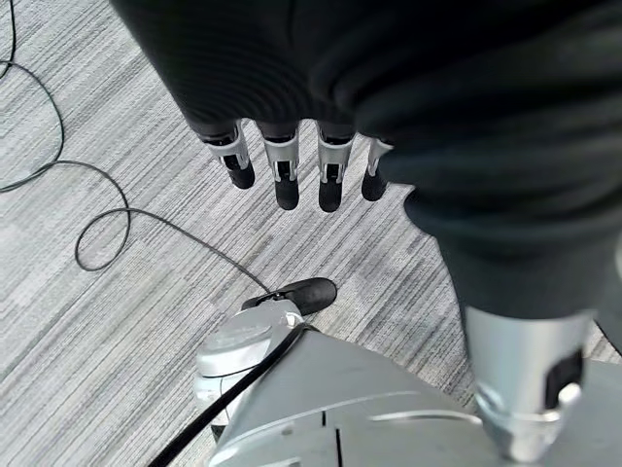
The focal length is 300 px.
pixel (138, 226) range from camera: 55.1 centimetres
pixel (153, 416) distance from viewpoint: 51.0 centimetres
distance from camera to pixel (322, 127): 14.0 centimetres
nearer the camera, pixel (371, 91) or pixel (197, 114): pixel (371, 91)
